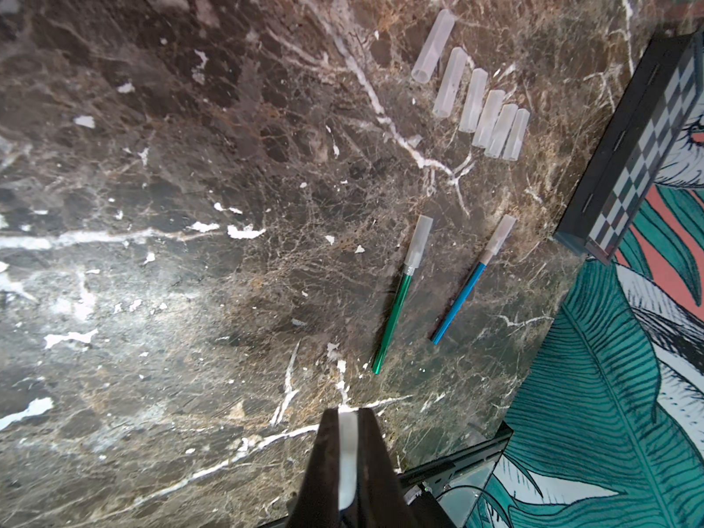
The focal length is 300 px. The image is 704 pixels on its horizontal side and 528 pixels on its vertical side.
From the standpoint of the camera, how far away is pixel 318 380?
0.814ft

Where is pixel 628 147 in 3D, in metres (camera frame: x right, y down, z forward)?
(0.327, -0.129, 0.353)

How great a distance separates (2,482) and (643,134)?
1.989 ft

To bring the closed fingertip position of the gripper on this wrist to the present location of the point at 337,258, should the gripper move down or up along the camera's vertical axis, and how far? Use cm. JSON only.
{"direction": "up", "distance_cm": 5.2}

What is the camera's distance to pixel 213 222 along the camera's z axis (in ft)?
0.520

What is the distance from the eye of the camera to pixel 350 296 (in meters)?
0.234

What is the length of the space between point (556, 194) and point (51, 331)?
18.39 inches

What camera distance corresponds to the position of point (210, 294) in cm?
17.2

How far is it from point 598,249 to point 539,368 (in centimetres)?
28.2

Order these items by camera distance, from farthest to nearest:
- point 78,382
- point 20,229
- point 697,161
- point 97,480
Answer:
point 697,161 > point 97,480 > point 78,382 > point 20,229

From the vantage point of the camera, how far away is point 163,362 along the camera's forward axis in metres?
0.171

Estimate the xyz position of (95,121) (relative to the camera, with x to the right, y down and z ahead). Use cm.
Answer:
(-10.6, -5.5, 11.9)

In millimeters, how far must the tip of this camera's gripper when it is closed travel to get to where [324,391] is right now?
171

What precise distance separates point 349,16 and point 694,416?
0.660 m

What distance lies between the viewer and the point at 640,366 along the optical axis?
0.487m

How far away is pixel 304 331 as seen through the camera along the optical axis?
22.1 centimetres

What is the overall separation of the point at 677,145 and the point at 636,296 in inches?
9.76

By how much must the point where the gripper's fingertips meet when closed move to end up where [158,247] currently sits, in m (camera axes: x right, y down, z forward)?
(-0.097, -0.056, 0.052)

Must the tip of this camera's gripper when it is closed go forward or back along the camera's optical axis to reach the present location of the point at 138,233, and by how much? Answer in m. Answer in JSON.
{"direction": "forward", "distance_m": 0.045}

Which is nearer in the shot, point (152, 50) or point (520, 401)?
point (152, 50)

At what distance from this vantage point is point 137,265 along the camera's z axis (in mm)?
146

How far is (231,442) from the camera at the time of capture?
221 millimetres

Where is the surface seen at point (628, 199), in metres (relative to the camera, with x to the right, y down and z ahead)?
(0.369, -0.080, 0.398)

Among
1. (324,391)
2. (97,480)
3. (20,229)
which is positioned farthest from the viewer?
(324,391)

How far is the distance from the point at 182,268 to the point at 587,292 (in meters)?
0.663

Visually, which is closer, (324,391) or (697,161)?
(324,391)

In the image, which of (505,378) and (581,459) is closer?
(505,378)
